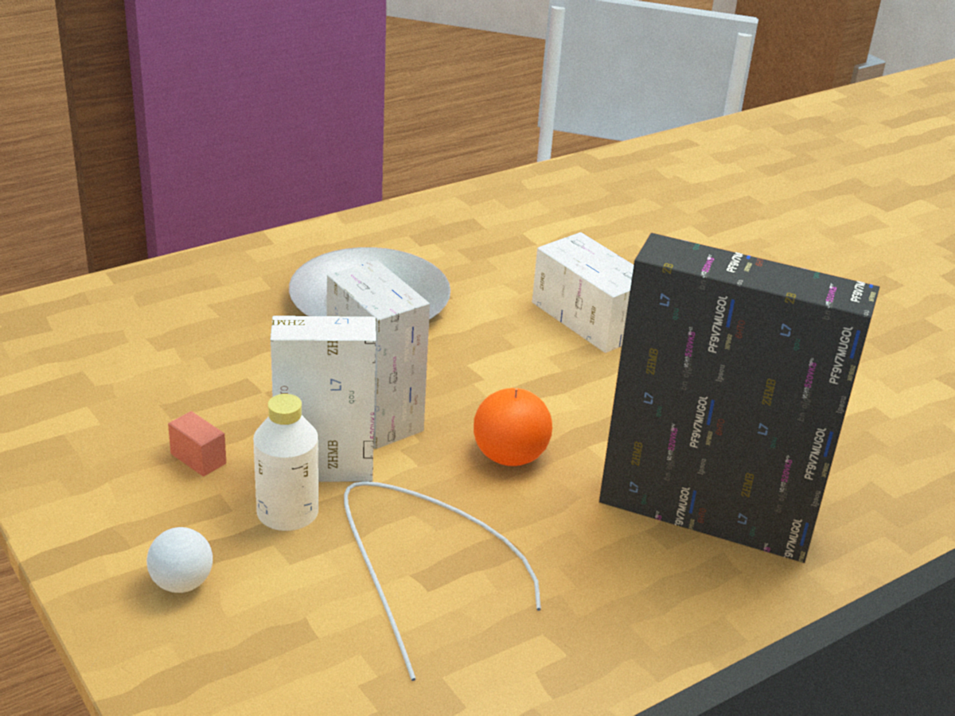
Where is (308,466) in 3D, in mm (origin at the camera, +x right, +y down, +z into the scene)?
(-156, 100, 1221)

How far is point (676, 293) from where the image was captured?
1156mm

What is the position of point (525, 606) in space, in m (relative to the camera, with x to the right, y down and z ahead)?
(0.043, 0.223, 1.189)

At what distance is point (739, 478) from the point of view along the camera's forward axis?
48.58 inches

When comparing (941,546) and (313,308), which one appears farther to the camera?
(313,308)

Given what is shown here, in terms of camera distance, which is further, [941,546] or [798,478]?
[941,546]

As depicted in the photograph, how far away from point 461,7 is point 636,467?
149.80 inches

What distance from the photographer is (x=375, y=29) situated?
10.030 ft

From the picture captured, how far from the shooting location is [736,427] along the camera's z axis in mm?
1206

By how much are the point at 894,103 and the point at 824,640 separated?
1.532 meters

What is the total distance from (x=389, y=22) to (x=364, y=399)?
12.490 ft

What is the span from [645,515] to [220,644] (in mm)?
428

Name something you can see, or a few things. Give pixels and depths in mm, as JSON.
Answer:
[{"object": "box", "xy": [584, 289], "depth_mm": 1523}]

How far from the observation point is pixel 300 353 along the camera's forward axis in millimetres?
1224

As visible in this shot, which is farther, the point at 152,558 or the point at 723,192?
the point at 723,192

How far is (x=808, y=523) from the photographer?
1231 mm

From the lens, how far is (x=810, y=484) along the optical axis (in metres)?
1.208

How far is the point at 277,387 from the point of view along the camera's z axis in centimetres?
124.4
